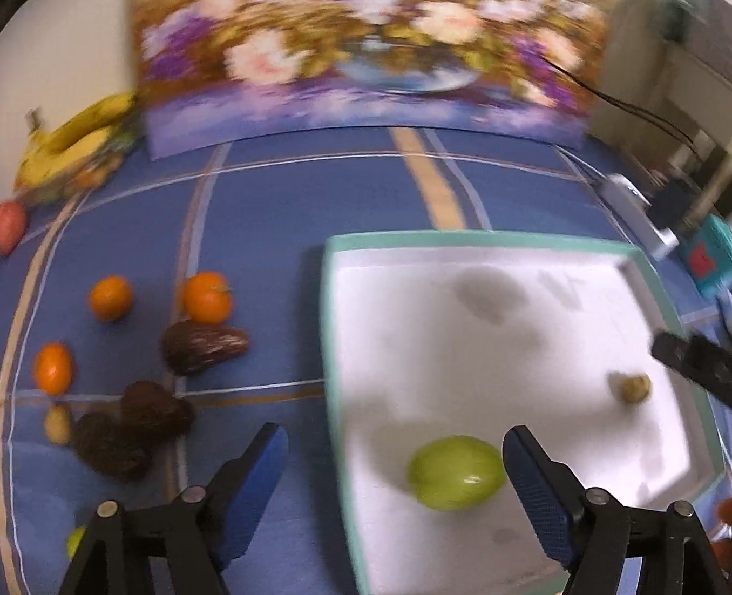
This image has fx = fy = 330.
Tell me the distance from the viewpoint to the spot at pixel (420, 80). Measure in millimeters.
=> 321 mm.
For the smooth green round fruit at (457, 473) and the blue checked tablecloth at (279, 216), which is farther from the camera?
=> The blue checked tablecloth.
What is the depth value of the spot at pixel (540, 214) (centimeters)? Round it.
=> 28 cm.
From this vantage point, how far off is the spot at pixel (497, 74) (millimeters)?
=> 317 mm.
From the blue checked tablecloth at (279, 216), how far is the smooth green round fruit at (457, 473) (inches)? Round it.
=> 9 in.
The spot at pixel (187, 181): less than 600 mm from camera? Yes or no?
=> Yes.
